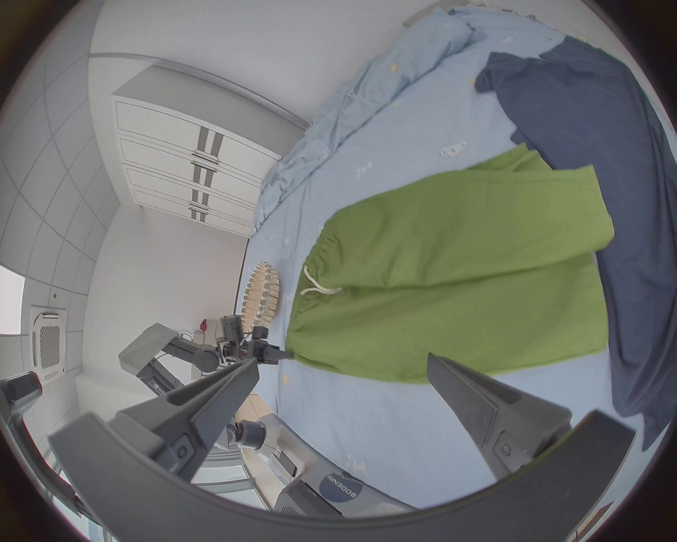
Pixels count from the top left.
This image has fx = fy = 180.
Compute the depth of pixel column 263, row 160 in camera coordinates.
About 123.4cm from the camera.

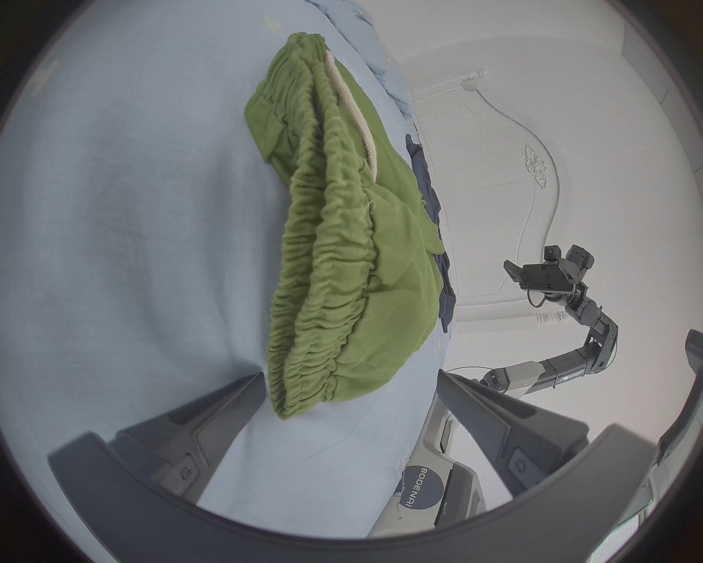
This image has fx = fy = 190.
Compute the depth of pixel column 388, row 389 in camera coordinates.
About 18.5cm from the camera.

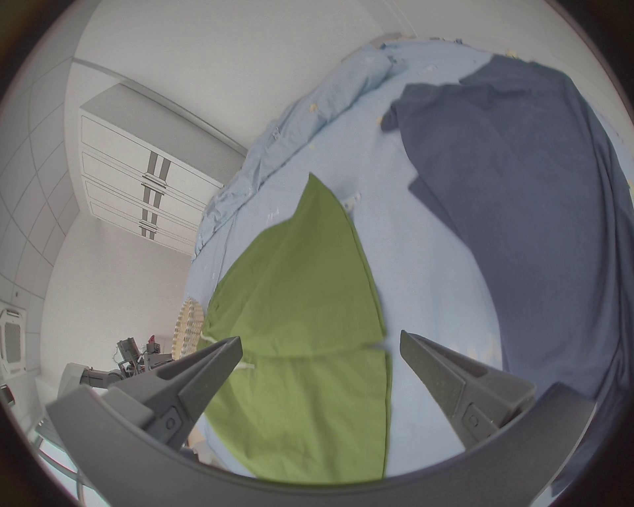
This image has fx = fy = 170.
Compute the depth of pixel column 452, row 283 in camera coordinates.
About 13.3cm from the camera.

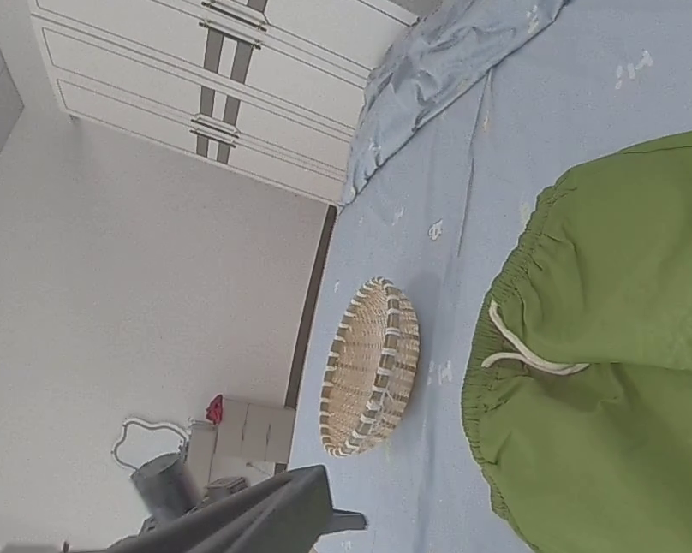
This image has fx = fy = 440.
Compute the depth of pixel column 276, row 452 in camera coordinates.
About 329.3cm from the camera.

